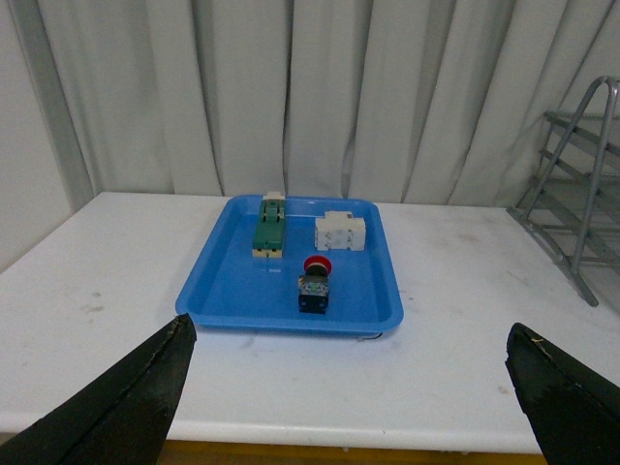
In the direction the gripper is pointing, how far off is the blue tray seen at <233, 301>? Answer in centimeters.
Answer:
31.3cm
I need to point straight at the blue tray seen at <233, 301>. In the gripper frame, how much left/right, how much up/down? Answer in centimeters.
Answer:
10.6cm left; 25.1cm down
